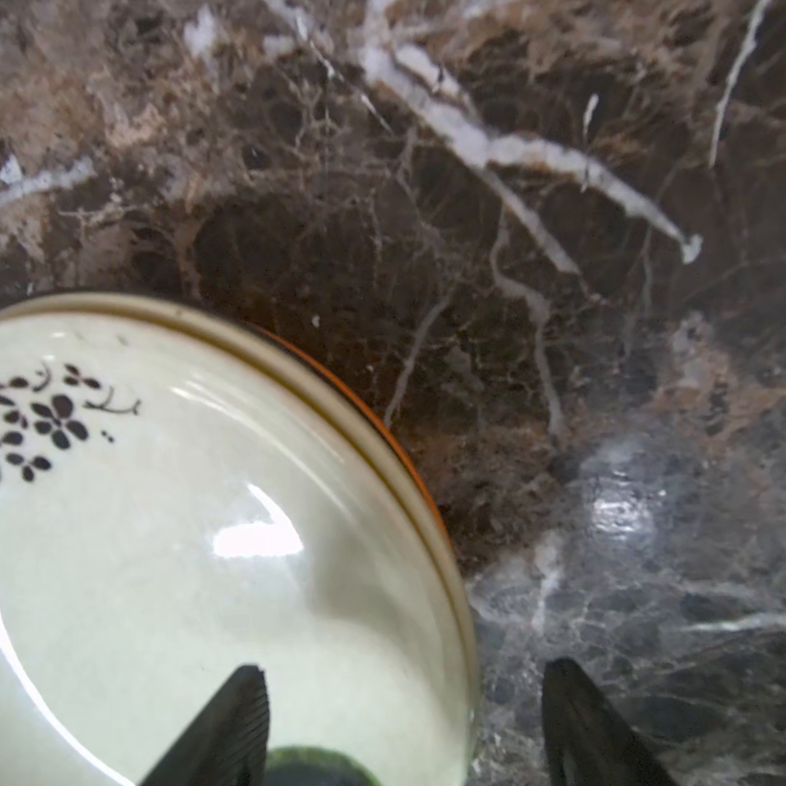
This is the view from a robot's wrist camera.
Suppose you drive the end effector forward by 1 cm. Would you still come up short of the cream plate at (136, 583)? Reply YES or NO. YES
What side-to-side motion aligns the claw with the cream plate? left by 6.6 cm
